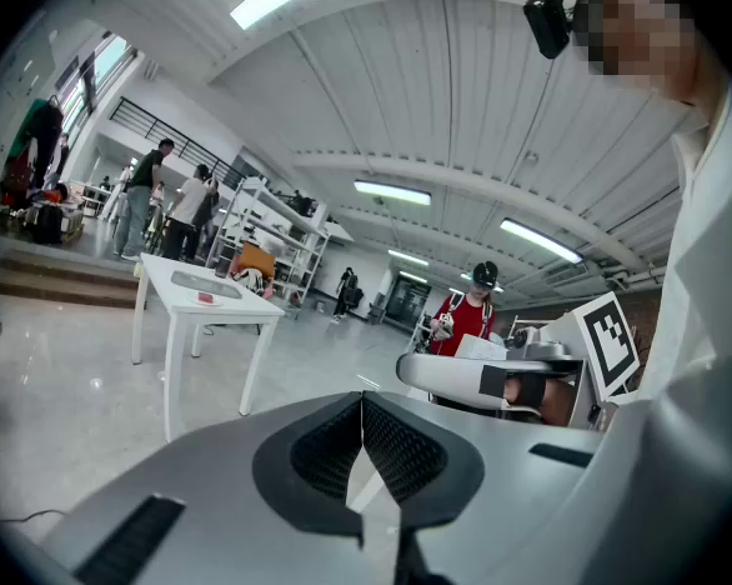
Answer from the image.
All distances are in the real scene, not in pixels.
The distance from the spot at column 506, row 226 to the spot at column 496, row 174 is 0.65 meters.
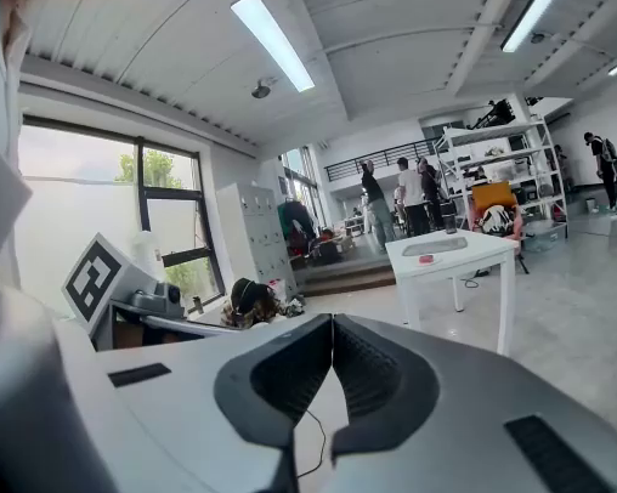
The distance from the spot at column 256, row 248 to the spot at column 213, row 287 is 1.02 meters.
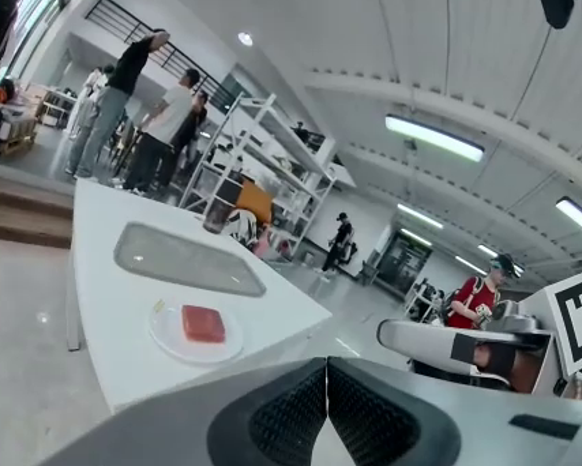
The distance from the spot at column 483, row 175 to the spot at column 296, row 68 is 3.03 meters.
